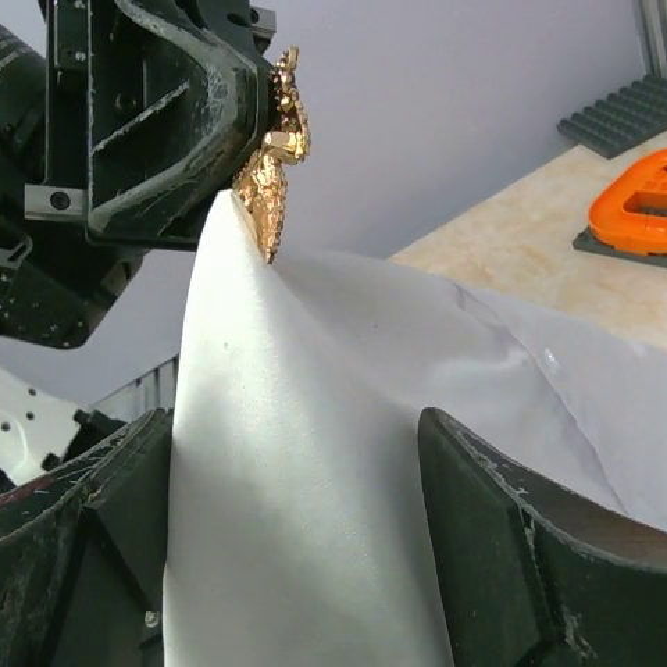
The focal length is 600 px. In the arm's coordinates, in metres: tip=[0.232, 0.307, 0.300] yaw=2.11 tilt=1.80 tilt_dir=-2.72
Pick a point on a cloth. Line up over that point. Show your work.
Cloth: pixel (334, 341)
Spot straight below the gripper: (295, 420)
Gap right in the picture ≈ 0.017 m
Gap up in the picture ≈ 0.005 m
Picture right, in the arm's axes = (cos(yaw), sin(yaw)) = (cos(2.11), sin(2.11)) = (-0.513, 0.858)
Picture up, in the arm's axes = (-sin(yaw), cos(yaw)) = (-0.858, -0.513)
Move = gap right × picture right + gap up × picture up = 0.017 × (-0.513, 0.858) + 0.005 × (-0.858, -0.513) = (-0.013, 0.012) m
Target = tip + move = (0.232, 0.307) + (-0.013, 0.012) = (0.219, 0.319) m
Length of the move = √((-0.013)² + 0.012²) = 0.018 m
Lined up to begin with (within 0.02 m)? 0.018 < 0.02, so yes
